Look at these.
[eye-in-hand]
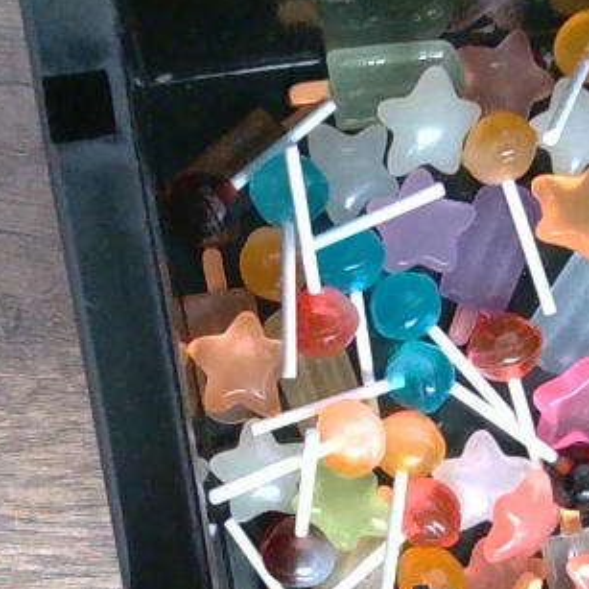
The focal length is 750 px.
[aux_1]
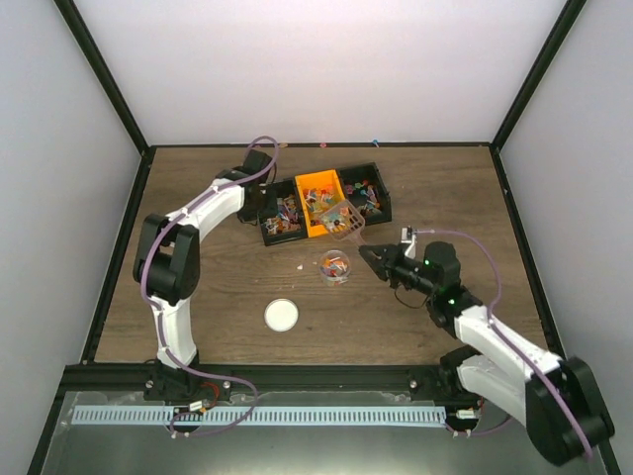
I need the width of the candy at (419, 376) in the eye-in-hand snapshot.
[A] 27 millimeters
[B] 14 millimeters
B

